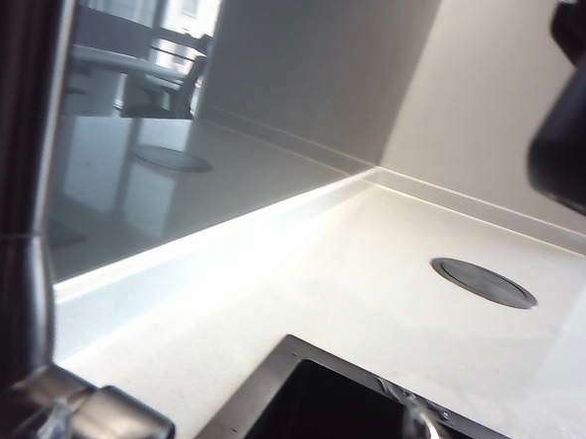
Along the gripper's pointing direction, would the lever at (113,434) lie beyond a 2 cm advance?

yes

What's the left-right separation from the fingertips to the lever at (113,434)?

left 4.4 cm

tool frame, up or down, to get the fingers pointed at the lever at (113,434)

down

